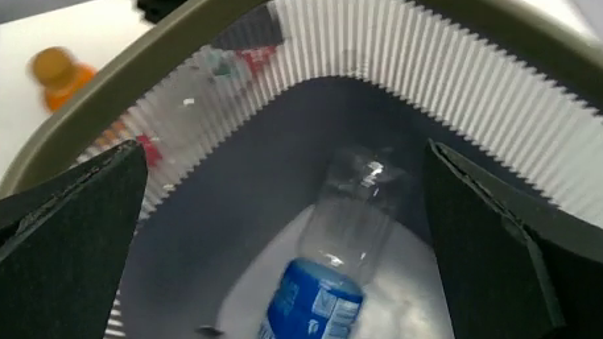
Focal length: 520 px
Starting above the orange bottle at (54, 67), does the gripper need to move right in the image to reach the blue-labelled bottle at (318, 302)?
yes
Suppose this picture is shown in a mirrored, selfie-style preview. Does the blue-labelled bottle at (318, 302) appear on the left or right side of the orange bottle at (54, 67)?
left
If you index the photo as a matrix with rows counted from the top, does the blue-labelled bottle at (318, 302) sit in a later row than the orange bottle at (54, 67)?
yes
